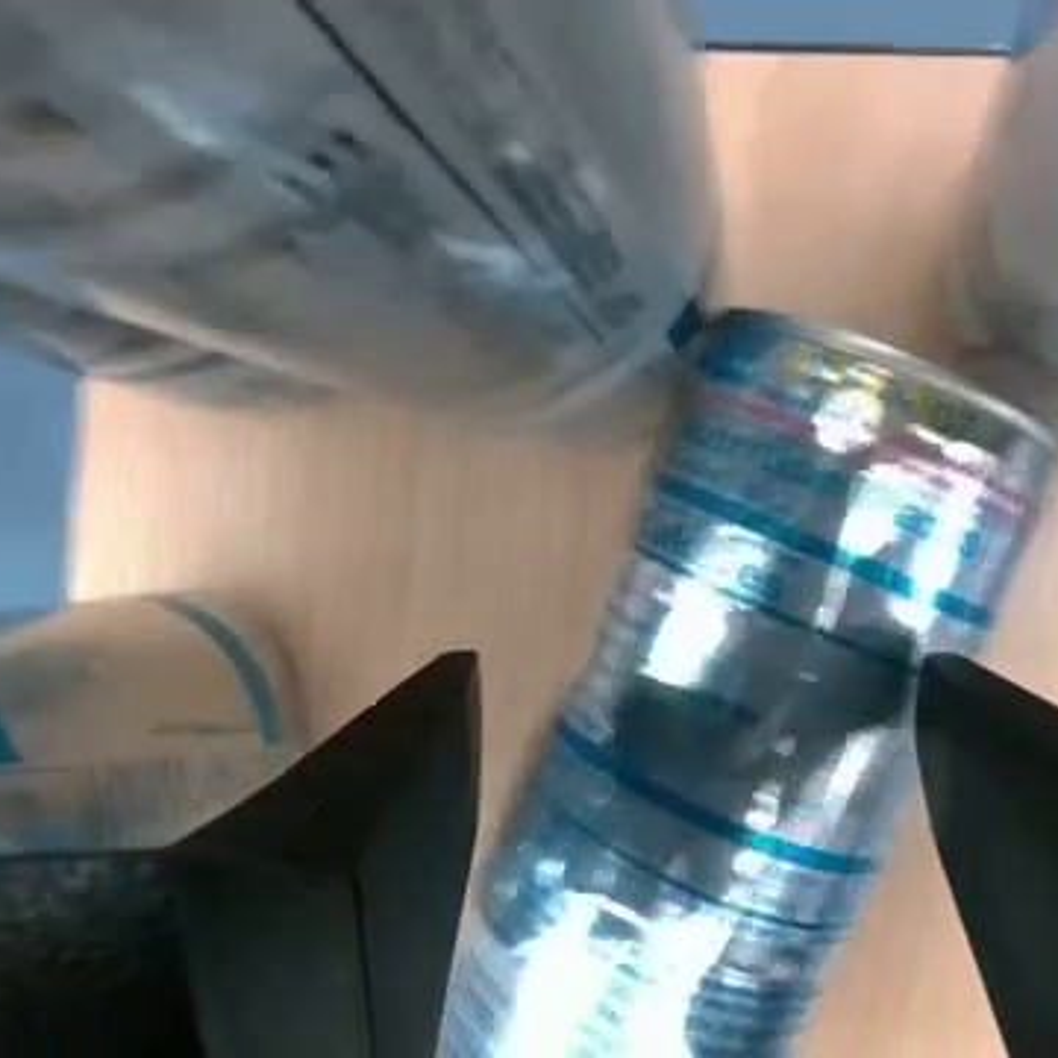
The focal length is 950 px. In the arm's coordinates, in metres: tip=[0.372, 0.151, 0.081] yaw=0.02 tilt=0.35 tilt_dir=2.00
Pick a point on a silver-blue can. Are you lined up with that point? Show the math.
Silver-blue can: pixel (803, 662)
Where the gripper would land: (716, 690)
Offset right in the picture ~ 0.010 m
Offset up in the picture ~ 0.004 m
Picture right, in the arm's axes = (cos(yaw), sin(yaw)) = (cos(0.02), sin(0.02)) = (1.000, 0.020)
Picture up, in the arm's axes = (-sin(yaw), cos(yaw)) = (-0.020, 1.000)
Move = offset right * picture right + offset up * picture up = 0.010 * (1.000, 0.020) + 0.004 * (-0.020, 1.000) = (0.010, 0.004) m
Target = tip + move = (0.372, 0.151) + (0.010, 0.004) = (0.382, 0.155) m
Distance to move = sqrt(0.010**2 + 0.004**2) = 0.011 m
Lined up (within 0.02 m)? 0.011 < 0.02, so yes
